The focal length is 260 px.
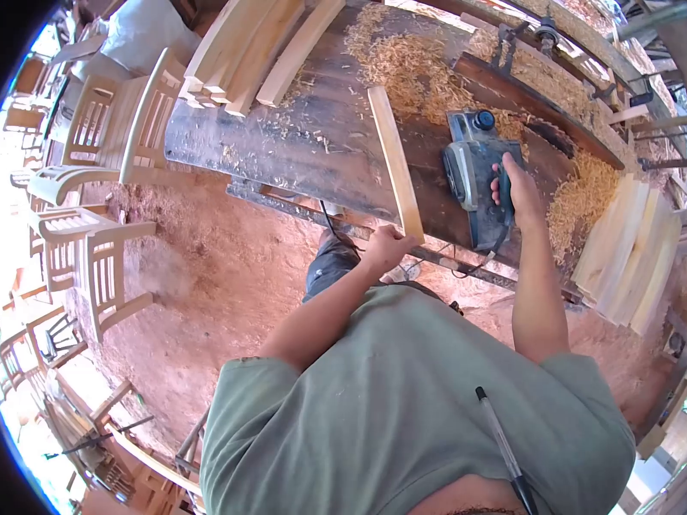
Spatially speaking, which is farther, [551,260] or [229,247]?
[229,247]

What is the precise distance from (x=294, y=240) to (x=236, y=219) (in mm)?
358

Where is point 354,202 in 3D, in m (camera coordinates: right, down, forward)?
(0.024, -0.127, 0.597)

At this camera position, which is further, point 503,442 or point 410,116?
point 410,116

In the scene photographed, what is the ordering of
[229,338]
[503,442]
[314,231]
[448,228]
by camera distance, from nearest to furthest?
[503,442], [448,228], [314,231], [229,338]

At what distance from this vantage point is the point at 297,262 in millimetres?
1392

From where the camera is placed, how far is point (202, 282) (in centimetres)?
145.5

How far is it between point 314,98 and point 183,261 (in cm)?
134.1

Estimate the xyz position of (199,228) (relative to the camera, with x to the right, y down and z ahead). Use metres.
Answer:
(-0.859, -0.172, 1.397)

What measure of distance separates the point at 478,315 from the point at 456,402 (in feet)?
4.372

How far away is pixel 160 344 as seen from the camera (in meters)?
1.542

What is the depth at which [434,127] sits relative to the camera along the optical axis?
1.766 ft

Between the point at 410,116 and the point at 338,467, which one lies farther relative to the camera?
the point at 410,116

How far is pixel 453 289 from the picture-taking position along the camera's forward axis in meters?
1.311

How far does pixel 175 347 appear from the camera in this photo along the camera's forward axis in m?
1.506

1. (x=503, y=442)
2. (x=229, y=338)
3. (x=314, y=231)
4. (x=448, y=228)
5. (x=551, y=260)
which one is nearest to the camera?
(x=503, y=442)

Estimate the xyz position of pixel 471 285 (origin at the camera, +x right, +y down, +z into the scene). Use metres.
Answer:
(0.661, 0.147, 1.253)

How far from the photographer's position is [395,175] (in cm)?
52.9

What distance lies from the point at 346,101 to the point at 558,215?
634 millimetres

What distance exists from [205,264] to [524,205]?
1.565m

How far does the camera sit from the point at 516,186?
0.364 metres

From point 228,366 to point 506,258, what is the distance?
2.077 feet

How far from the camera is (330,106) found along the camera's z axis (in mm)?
553
